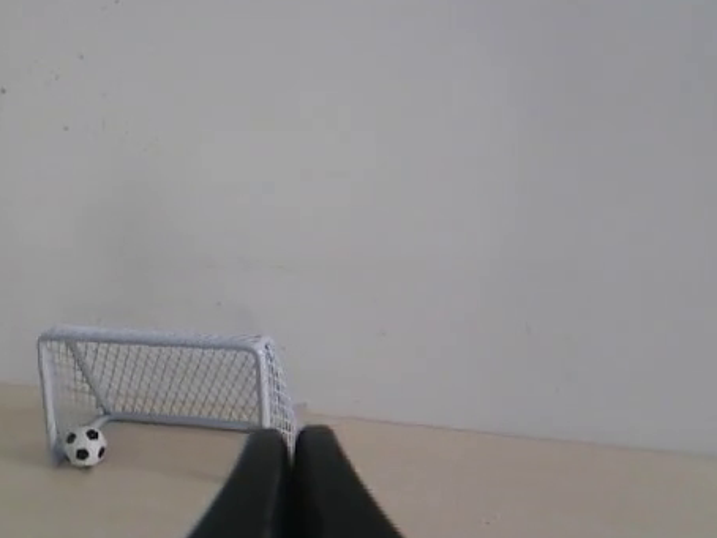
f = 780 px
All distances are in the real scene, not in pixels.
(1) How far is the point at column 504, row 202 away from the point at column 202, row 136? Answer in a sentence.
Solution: The point at column 504, row 202 and the point at column 202, row 136 are 27.4 cm apart.
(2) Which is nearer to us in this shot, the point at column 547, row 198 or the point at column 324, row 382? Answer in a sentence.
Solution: From the camera's viewpoint, the closer of the point at column 547, row 198 and the point at column 324, row 382 is the point at column 547, row 198.
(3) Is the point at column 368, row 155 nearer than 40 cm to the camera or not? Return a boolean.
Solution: False
